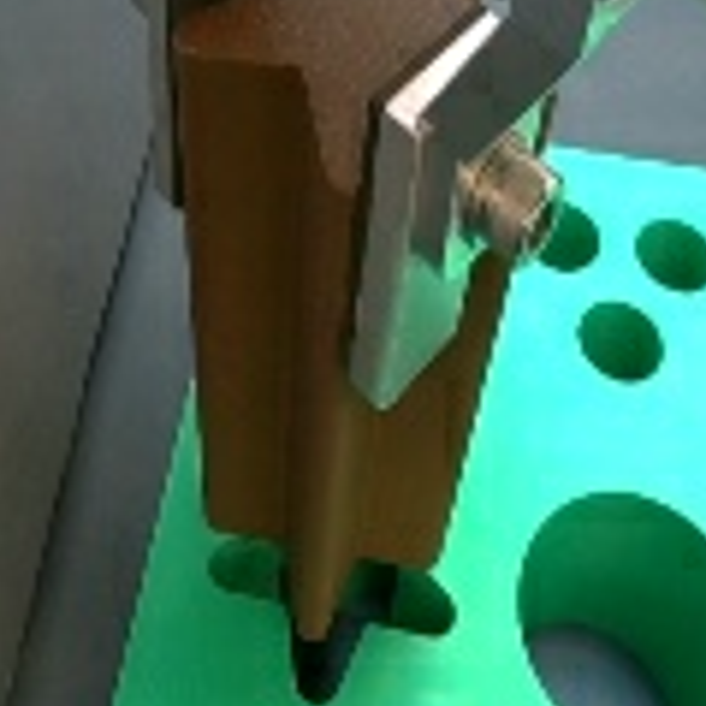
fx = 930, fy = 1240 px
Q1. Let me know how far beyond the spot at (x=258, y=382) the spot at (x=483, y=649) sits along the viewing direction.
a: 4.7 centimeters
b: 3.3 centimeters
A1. a: 4.7 centimeters

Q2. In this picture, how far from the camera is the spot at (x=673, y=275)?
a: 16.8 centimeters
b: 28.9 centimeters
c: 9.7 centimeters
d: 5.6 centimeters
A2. b: 28.9 centimeters

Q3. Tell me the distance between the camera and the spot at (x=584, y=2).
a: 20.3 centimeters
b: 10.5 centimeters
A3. b: 10.5 centimeters

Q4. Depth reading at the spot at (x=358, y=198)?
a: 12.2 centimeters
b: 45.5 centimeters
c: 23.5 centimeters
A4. a: 12.2 centimeters

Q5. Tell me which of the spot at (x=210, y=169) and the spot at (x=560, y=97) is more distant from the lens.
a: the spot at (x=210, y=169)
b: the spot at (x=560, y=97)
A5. b: the spot at (x=560, y=97)

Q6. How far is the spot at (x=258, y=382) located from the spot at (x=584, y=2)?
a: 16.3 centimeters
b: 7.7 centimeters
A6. b: 7.7 centimeters

